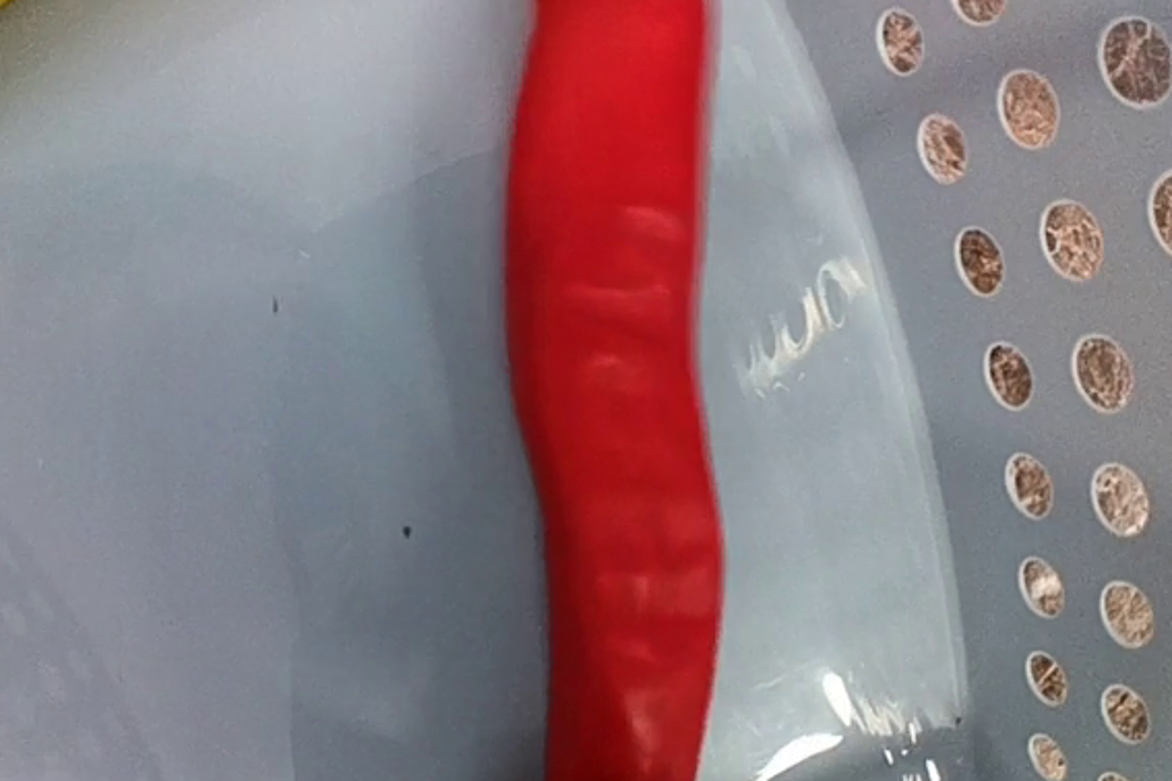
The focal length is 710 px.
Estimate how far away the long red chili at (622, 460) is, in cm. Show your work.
True size ≈ 2.1 cm
Opposite edges: (530, 459), (707, 462)
Size in pixels = √((707 − 530)² + (462 − 459)²) = 177 px
Distance = focal length × true size / size in pixels = 710 × 2.1 / 177 = 8.4 cm
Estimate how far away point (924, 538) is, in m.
0.099
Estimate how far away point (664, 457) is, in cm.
8.2
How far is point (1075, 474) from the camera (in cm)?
6.9
